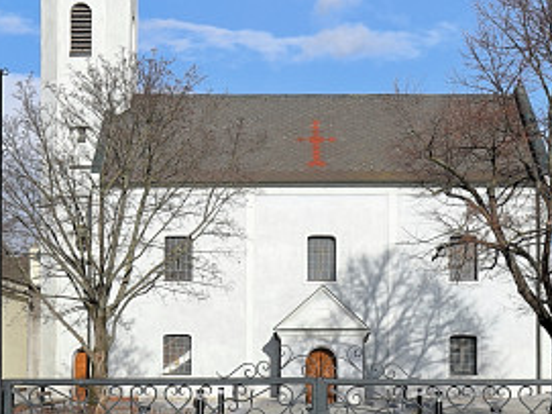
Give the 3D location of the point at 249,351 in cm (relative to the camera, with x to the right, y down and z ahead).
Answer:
(-99, 544, 4309)

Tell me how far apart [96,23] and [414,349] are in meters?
17.6

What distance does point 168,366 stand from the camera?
140ft

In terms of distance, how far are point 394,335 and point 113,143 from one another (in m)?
15.4

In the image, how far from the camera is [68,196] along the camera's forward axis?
3239 cm

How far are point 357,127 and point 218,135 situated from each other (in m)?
6.09

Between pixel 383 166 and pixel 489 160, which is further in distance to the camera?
pixel 383 166

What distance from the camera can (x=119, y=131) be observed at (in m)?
32.6

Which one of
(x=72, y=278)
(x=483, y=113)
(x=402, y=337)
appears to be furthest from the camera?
(x=402, y=337)

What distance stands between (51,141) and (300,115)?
14.8m

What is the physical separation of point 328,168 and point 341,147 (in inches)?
61.7

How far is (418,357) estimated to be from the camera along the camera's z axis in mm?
42640

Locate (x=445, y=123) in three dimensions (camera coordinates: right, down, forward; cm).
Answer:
(406, -200, 2717)

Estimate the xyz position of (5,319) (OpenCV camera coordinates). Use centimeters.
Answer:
(-1081, 446, 4585)

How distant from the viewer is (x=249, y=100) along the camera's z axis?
160 ft

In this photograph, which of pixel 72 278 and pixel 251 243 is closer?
pixel 72 278

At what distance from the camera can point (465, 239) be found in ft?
80.8

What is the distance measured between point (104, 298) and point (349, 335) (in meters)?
13.4

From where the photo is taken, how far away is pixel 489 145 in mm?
26632

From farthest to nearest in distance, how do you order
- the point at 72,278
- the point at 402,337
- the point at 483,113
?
the point at 402,337 > the point at 72,278 > the point at 483,113

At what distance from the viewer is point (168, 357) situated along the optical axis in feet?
141

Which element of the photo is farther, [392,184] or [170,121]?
[392,184]

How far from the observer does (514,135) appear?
25789 mm
